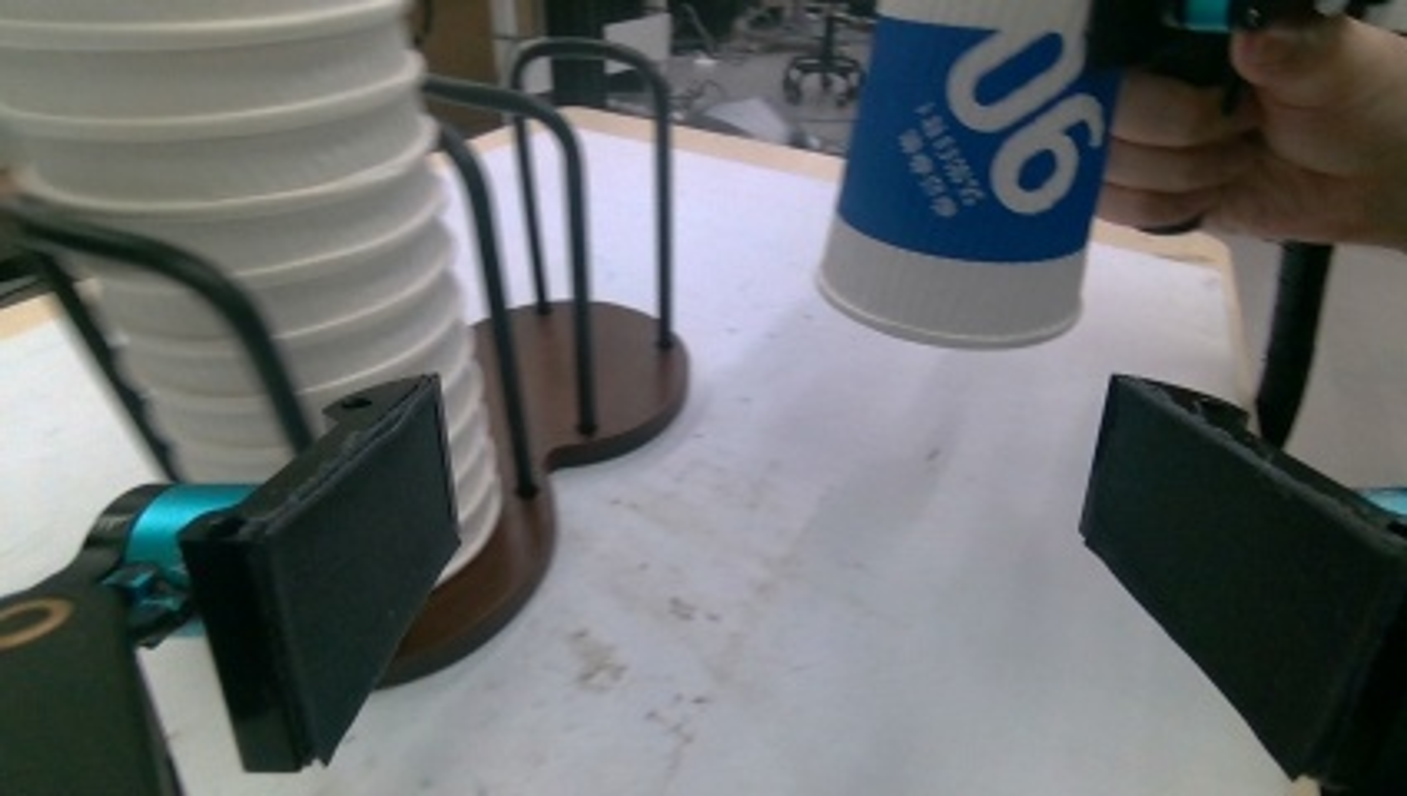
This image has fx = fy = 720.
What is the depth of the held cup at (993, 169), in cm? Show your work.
Real size ≈ 6.4 cm
Edges: (852, 145), (1100, 188)
Size in pixels = √((1100 - 852)² + (188 - 145)²) = 252 px
Distance from the camera = focal length × real size / size in pixels = 720 × 6.4 / 252 = 18.3 cm
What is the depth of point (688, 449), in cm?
28.3
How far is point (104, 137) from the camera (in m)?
0.121
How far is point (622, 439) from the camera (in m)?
0.274
